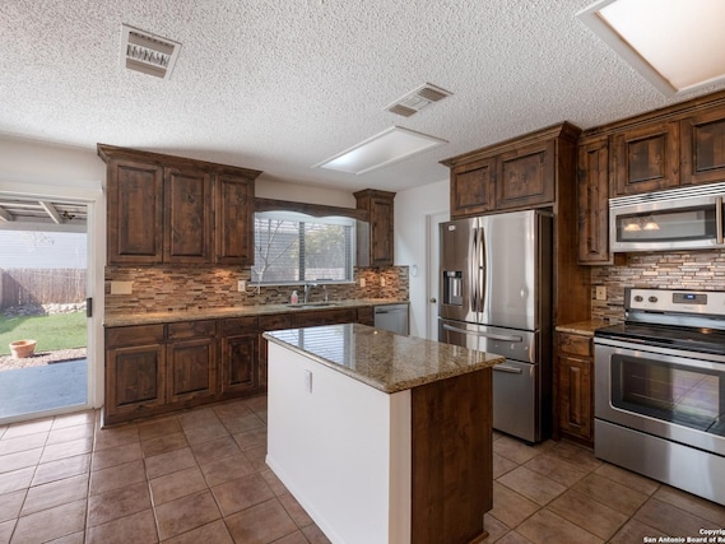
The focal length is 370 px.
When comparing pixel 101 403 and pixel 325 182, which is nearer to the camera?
pixel 101 403

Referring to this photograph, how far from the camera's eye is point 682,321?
2.68m

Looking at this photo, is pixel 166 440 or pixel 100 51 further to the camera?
pixel 166 440

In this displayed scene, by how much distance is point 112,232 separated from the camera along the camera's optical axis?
3212mm

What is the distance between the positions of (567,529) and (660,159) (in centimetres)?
244

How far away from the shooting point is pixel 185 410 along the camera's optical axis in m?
3.38

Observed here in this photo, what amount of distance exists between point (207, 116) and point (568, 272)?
3045 mm

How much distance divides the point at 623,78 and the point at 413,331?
3533mm

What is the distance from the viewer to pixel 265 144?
3.22 metres

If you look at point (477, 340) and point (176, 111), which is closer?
point (176, 111)

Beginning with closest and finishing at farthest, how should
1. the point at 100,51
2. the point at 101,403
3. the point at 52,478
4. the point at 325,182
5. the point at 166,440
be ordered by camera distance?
the point at 100,51 < the point at 52,478 < the point at 166,440 < the point at 101,403 < the point at 325,182

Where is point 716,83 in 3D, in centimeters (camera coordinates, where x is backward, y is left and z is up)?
(-226, -208, 111)

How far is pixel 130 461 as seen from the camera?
250cm

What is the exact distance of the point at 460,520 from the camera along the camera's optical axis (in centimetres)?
174

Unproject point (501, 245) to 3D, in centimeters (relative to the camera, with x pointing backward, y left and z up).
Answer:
(-302, -112, 22)

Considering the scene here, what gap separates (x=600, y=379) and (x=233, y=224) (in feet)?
11.6

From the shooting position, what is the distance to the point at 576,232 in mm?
3090

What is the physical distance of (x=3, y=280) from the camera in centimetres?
310

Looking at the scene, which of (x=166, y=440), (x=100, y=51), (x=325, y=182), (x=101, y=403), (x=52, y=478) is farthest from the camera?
(x=325, y=182)

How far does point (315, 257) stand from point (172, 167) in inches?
81.2

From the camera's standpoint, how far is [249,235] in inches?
158

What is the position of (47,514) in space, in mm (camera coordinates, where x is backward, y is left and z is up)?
(-1945, 1749, -1343)

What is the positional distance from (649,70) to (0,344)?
5248mm
